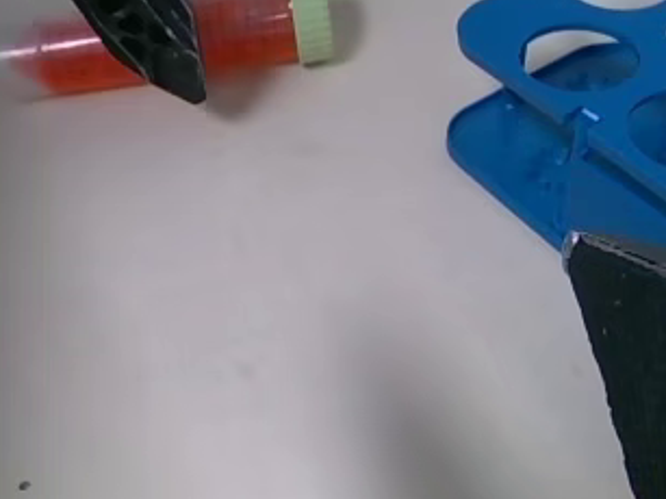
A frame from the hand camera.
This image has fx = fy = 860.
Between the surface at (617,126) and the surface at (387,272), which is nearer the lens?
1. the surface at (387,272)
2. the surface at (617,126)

2. the surface at (617,126)

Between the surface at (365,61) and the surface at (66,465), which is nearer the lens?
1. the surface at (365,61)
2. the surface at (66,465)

2. the surface at (66,465)

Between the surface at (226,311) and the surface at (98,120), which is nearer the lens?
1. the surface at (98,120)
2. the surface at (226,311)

2. the surface at (226,311)

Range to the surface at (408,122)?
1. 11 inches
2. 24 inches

1. 11 inches

